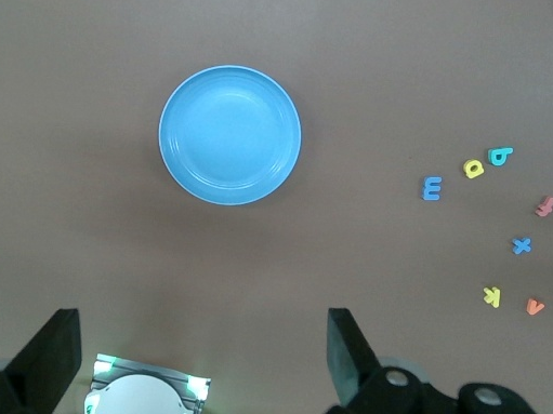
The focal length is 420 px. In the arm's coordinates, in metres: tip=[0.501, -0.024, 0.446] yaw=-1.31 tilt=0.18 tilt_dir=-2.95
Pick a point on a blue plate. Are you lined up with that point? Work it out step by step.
Blue plate: at (229, 128)
Going straight down, the gripper lands at: (227, 120)
Error right in the picture ≈ 0.003 m
Error up in the picture ≈ -0.011 m
Picture right, in the arm's axes = (cos(yaw), sin(yaw)) = (cos(-1.31), sin(-1.31)) = (0.258, -0.966)
Picture up, in the arm's axes = (-sin(yaw), cos(yaw)) = (0.966, 0.258)
Move = error right × picture right + error up × picture up = 0.003 × (0.258, -0.966) + (-0.011) × (0.966, 0.258) = (-0.010, -0.006) m
New position = tip + move = (0.501, -0.024) + (-0.010, -0.006) = (0.491, -0.030) m
Length of the move = √((-0.010)² + (-0.006)²) = 0.012 m
Lined up (within 0.02 m)? 0.012 < 0.02, so yes
